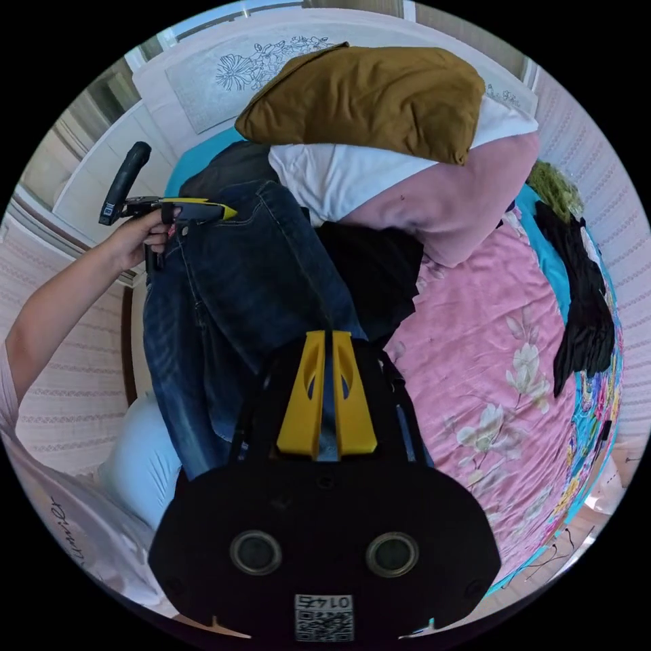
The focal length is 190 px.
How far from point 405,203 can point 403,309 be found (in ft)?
0.434

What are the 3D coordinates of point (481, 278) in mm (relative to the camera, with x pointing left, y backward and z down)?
(-259, -249, -92)

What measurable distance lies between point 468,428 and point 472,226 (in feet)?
0.941

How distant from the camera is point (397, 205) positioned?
0.197m

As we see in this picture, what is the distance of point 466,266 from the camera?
0.834ft

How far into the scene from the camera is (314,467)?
4.8 cm

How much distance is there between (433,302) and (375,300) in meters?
0.116

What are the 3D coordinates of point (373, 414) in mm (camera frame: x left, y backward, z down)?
(-18, -69, 32)

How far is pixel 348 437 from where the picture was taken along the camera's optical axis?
0.062m

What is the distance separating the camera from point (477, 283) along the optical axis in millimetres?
249

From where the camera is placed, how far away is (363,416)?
6.9cm

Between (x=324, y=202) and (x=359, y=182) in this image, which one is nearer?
(x=359, y=182)

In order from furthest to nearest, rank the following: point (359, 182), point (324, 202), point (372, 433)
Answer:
point (324, 202) → point (359, 182) → point (372, 433)

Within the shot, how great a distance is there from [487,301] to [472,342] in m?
0.079

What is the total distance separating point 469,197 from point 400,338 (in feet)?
0.647

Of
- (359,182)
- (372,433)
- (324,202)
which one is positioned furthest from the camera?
(324,202)

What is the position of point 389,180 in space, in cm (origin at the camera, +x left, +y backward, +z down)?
(-7.3, -17.4, -18.0)

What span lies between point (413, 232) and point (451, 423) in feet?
0.930

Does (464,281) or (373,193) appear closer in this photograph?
(373,193)

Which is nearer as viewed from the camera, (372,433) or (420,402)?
(372,433)

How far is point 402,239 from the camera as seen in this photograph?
23.4cm

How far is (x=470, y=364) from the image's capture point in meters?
0.237

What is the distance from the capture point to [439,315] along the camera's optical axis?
25.0cm
